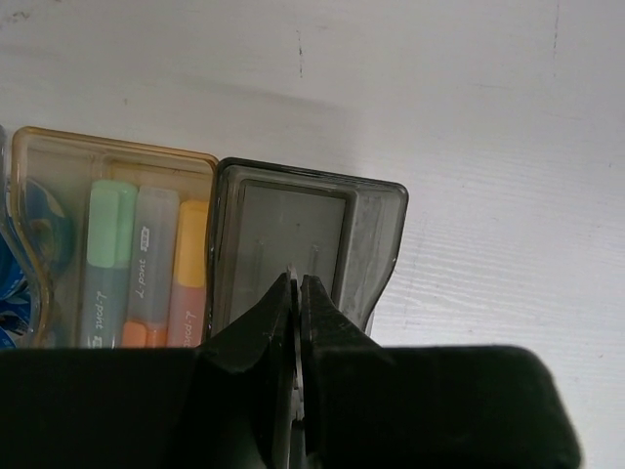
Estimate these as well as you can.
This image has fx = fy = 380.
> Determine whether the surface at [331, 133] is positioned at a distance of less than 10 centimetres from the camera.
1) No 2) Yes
1) No
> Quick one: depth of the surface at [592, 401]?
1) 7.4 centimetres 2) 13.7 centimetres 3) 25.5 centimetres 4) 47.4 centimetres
3) 25.5 centimetres
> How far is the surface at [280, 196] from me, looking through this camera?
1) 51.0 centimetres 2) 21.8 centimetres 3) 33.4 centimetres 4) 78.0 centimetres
2) 21.8 centimetres
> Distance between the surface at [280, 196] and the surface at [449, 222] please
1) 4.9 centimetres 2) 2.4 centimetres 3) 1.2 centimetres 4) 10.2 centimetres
4) 10.2 centimetres
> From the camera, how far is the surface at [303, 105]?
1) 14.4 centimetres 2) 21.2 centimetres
2) 21.2 centimetres
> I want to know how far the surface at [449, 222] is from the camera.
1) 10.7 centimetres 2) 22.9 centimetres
2) 22.9 centimetres
